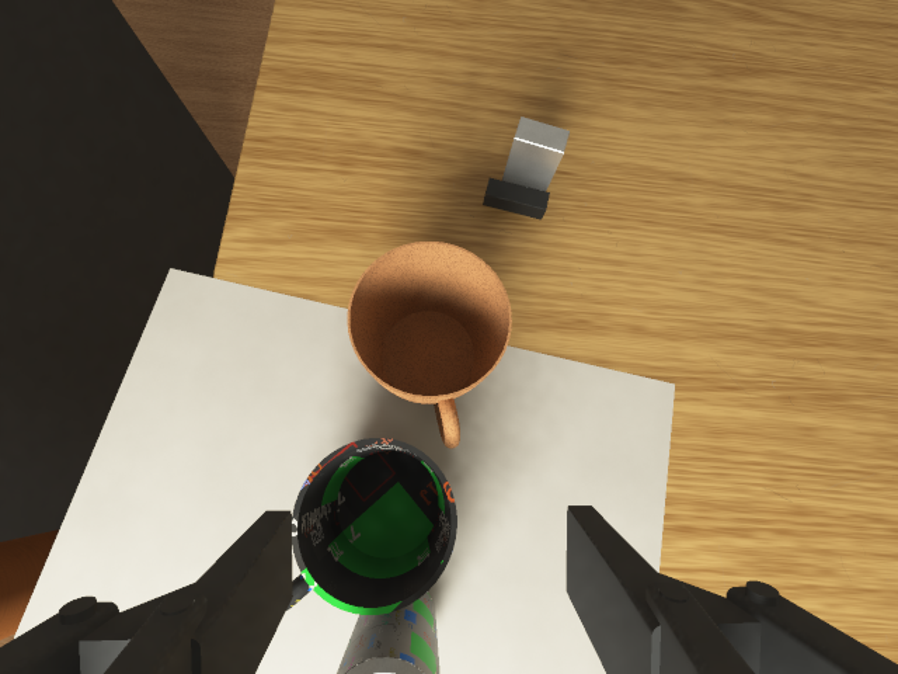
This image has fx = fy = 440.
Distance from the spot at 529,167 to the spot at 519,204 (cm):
3 centimetres
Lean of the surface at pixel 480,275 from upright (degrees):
2 deg
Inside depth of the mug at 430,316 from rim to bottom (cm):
11 centimetres
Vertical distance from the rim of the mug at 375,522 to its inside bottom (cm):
9 centimetres
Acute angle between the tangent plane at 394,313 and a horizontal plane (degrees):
83 deg
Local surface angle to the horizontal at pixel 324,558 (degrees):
88 deg
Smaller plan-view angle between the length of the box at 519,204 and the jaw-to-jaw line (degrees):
14 deg
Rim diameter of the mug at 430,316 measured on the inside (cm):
9 centimetres
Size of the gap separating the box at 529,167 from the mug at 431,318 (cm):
13 centimetres
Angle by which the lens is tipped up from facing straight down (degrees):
15 deg
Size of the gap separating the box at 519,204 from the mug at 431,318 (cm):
11 centimetres
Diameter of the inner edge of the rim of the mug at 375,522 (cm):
8 centimetres
